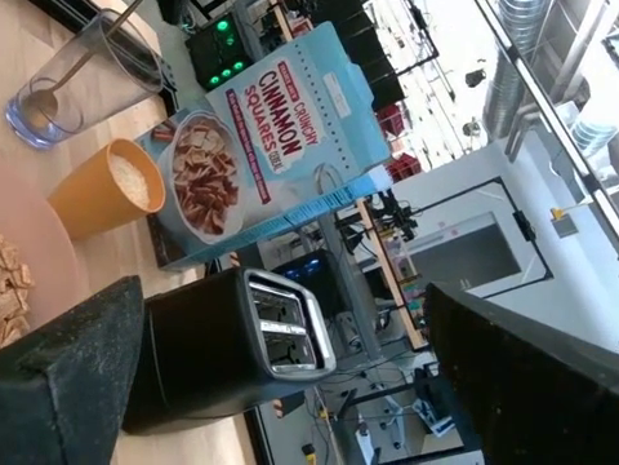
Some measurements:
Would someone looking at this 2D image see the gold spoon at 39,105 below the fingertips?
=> No
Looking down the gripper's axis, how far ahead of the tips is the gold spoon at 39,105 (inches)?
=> 12.9 inches
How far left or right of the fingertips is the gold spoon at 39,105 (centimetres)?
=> Left by 22.9 centimetres
